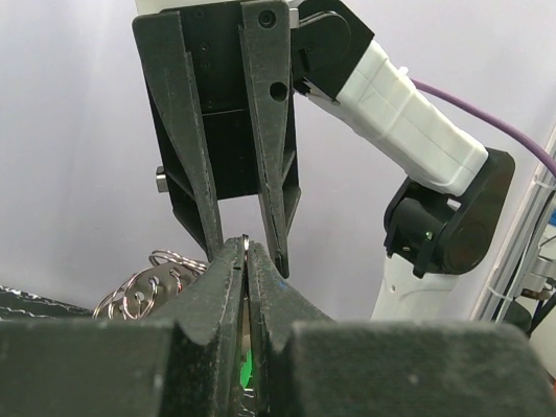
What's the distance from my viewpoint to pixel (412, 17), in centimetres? 66.7
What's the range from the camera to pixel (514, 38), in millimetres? 679
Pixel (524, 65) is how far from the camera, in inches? 27.2
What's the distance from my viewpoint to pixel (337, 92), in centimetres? 31.2
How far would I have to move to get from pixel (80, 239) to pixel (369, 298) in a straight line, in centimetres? 56.4
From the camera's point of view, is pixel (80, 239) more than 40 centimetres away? Yes.
